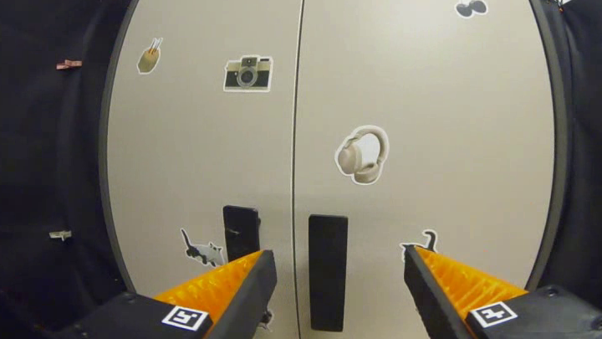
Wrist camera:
Which one's nearer, the spot at pixel (x=450, y=164) or the spot at pixel (x=268, y=167)? Reply in plain English.
The spot at pixel (x=450, y=164) is closer to the camera.

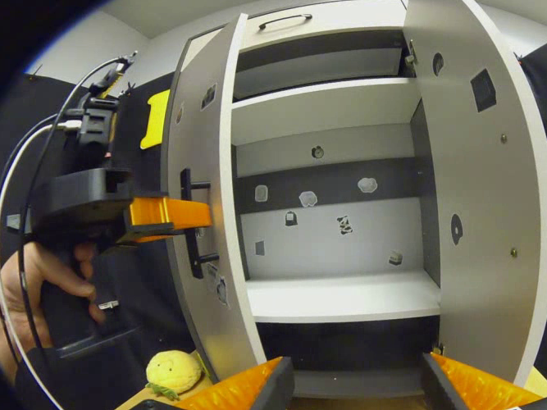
Which one's nearer, the spot at pixel (x=412, y=362) or the spot at pixel (x=318, y=260)? Reply in plain English.
The spot at pixel (x=412, y=362) is closer to the camera.

